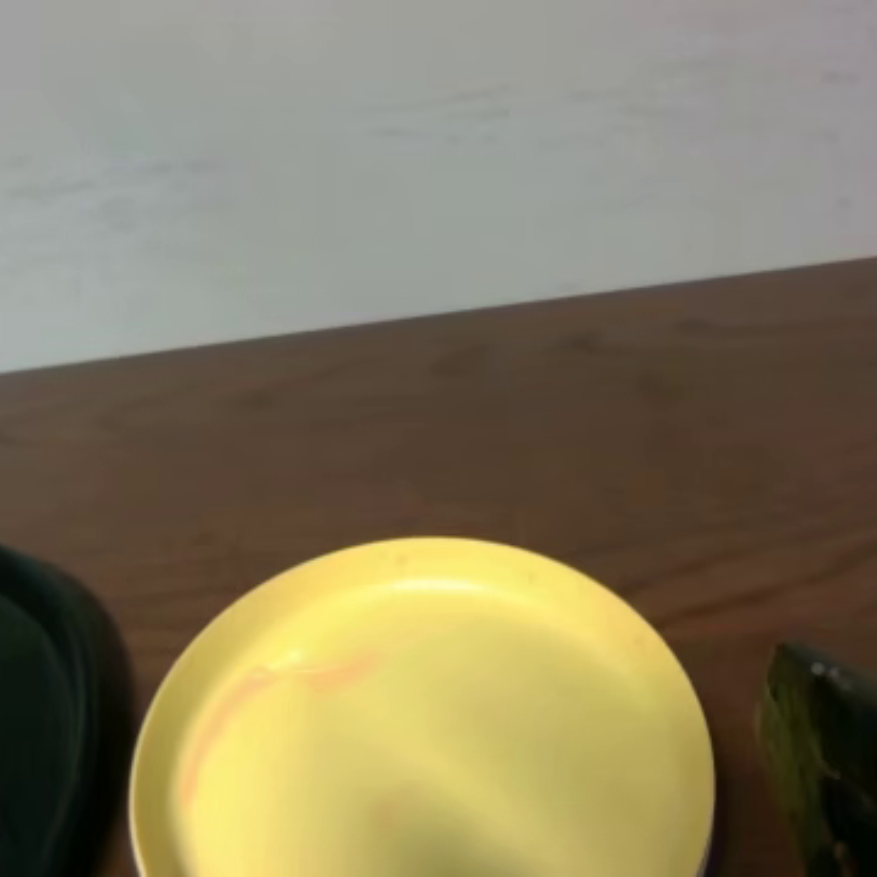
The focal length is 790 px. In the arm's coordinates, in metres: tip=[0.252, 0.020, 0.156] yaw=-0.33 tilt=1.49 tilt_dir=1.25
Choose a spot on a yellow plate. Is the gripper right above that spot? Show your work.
Yellow plate: at (427, 719)
Going straight down, the gripper lands: below the picture
Offset right in the picture ~ 0.003 m
Offset up in the picture ~ 0.135 m
Picture right, in the arm's axes = (cos(yaw), sin(yaw)) = (cos(-0.33), sin(-0.33)) = (0.946, -0.324)
Picture up, in the arm's axes = (-sin(yaw), cos(yaw)) = (0.324, 0.946)
Move = offset right * picture right + offset up * picture up = 0.003 * (0.946, -0.324) + 0.135 * (0.324, 0.946) = (0.047, 0.127) m
Goal = tip + move = (0.252, 0.020) + (0.047, 0.127) = (0.299, 0.147) m
Length of the move = sqrt(0.047**2 + 0.127**2) = 0.135 m
Lined up (within 0.02 m)? 0.135 >= 0.02, so no
